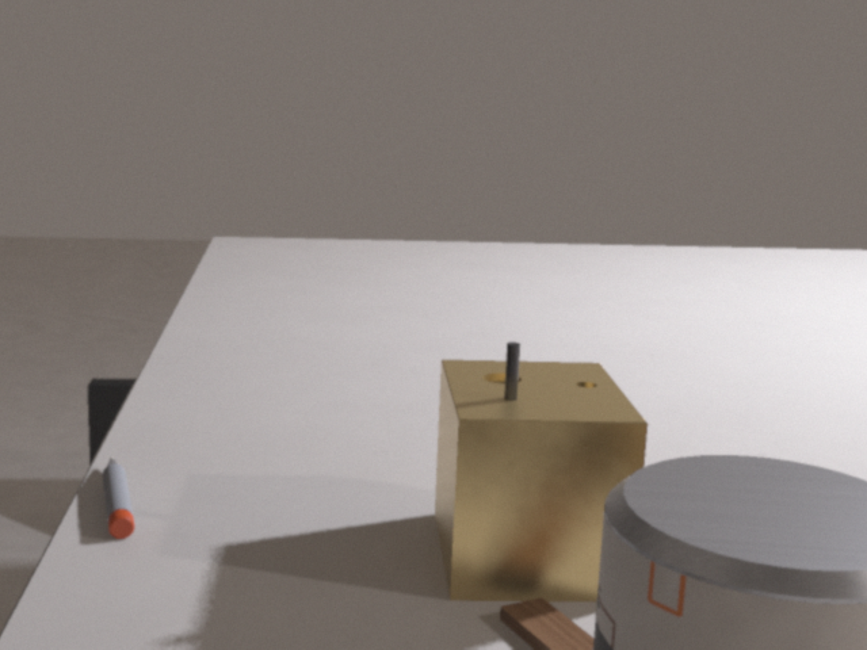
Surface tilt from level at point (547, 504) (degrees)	90
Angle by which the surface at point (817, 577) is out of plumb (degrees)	47
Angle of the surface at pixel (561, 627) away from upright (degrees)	90
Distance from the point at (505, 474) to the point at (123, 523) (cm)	17
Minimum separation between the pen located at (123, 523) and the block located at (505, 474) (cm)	13
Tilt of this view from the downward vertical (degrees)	77
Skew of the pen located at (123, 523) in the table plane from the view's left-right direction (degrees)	72
